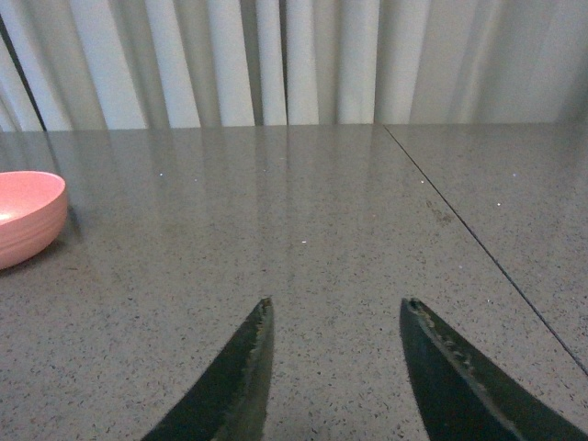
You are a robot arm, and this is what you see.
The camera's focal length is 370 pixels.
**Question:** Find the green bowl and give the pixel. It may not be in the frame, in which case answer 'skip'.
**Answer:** skip

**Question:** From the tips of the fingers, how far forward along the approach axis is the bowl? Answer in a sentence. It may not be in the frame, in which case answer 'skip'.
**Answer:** Measured along the approach axis, the fingertips are short of the bowl by 18.3 centimeters.

